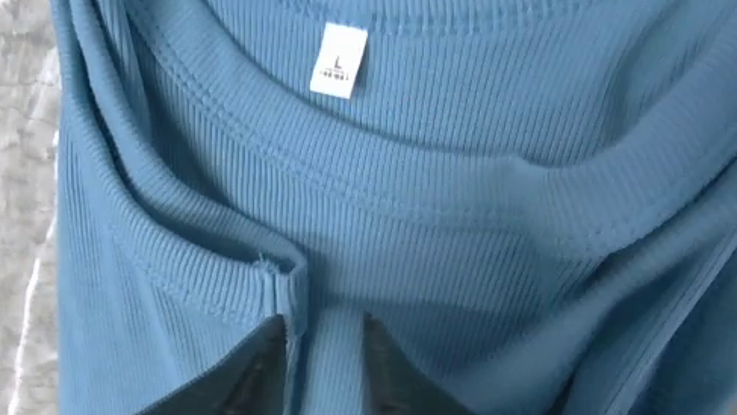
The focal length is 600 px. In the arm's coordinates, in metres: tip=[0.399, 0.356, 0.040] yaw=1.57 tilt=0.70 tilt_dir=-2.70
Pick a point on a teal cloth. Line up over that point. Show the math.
Teal cloth: pixel (559, 185)
Where the gripper would land: (350, 306)
Error right in the image: about 0.053 m
Error up in the image: about 0.038 m
Image right, in the arm's axes = (cos(yaw), sin(yaw)) = (cos(1.57), sin(1.57)) = (0.001, 1.000)
Image up, in the arm's axes = (-sin(yaw), cos(yaw)) = (-1.000, 0.001)
Move = error right * image right + error up * image up = 0.053 * (0.001, 1.000) + 0.038 * (-1.000, 0.001) = (-0.038, 0.053) m
New position = tip + move = (0.399, 0.356) + (-0.038, 0.053) = (0.361, 0.409) m
Distance to move = sqrt((-0.038)^2 + 0.053^2) = 0.065 m
Lined up before moving (within 0.02 m)? 0.065 >= 0.02, so no
